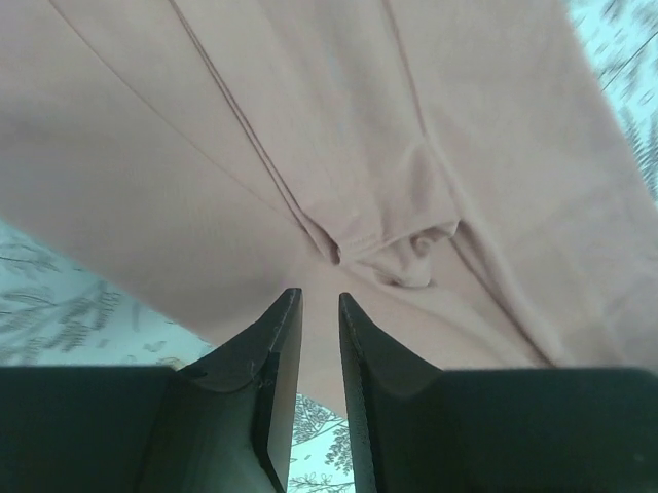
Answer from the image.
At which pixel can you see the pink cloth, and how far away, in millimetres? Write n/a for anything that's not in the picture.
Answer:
<308, 133>, 177 millimetres
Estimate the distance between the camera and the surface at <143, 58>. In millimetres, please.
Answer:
154
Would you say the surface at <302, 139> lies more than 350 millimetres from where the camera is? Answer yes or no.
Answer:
No.
